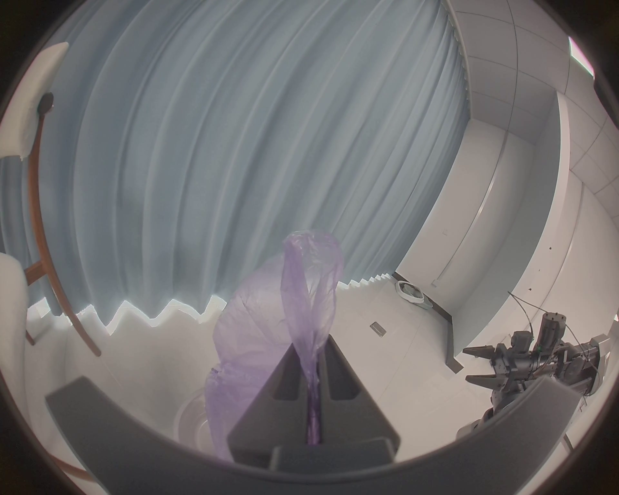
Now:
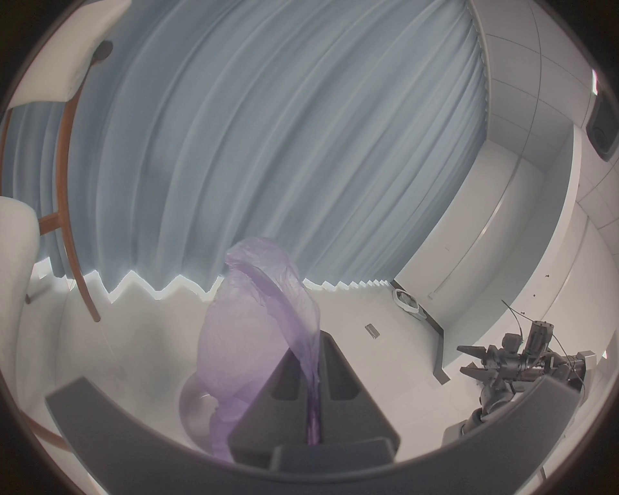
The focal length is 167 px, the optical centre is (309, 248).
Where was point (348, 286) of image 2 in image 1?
[347, 286]
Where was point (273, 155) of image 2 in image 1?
[246, 165]
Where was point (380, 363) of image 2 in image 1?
[389, 362]
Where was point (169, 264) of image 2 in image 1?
[159, 290]
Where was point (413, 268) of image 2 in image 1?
[413, 257]
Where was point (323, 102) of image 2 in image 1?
[291, 102]
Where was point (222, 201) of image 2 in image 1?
[200, 222]
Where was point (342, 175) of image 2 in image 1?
[324, 175]
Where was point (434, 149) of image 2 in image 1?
[419, 135]
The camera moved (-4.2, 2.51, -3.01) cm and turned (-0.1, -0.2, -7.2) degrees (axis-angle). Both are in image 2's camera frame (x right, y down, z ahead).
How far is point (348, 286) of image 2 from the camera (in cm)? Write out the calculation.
Match in image 1: (347, 286)
Lens distortion: small
With the camera's turn undone = (347, 286) rotated by (0.1, 0.2, 7.2) degrees = (343, 290)
Disparity in x = 343 - 348 = -5 px, too small to triangulate
Estimated depth ≈ 144.1 cm
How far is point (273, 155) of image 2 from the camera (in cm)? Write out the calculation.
Match in image 1: (246, 165)
Lens distortion: too large to triangulate
Estimated depth ≈ 51.0 cm
